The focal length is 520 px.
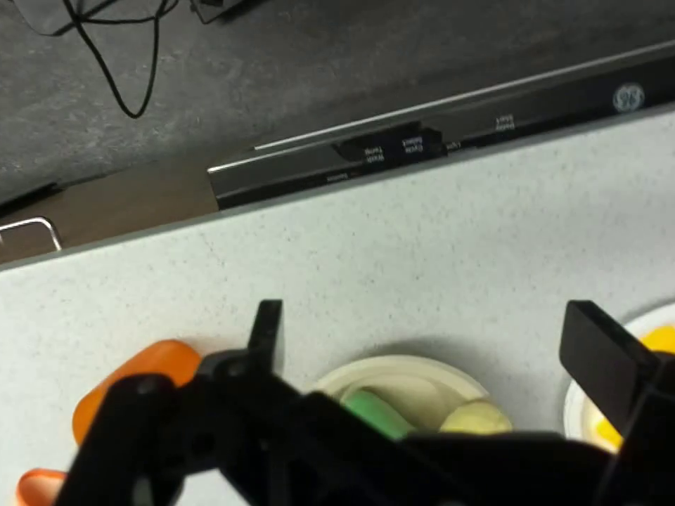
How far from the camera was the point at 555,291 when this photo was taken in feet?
1.186

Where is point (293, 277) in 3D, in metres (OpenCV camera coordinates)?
(-0.032, 0.018, 0.367)

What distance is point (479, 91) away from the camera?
0.377 metres

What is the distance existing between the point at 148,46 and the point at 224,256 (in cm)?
107.8

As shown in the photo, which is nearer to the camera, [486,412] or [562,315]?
[486,412]

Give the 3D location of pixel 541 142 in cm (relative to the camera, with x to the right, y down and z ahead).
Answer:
(12.9, -7.0, 33.1)

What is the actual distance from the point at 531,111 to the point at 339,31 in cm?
91.7

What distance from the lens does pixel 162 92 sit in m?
1.265

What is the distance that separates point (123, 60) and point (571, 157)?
121.2 centimetres

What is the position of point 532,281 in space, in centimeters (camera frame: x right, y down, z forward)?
(13.4, 2.0, 36.0)

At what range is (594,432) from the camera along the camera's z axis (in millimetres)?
386

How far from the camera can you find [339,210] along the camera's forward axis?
34.8 centimetres

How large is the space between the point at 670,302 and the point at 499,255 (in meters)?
0.121

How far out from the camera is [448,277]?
0.361 metres

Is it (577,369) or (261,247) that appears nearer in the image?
(577,369)

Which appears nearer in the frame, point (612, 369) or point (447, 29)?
point (612, 369)

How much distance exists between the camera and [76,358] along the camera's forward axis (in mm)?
400

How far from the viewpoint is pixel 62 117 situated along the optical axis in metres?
1.305

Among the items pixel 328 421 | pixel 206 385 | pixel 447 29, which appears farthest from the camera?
pixel 447 29

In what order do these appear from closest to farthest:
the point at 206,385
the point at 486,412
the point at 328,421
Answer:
the point at 328,421 < the point at 206,385 < the point at 486,412

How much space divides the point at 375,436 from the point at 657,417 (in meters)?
0.051

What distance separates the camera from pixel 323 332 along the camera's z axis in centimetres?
38.2

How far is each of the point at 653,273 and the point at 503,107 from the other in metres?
0.152
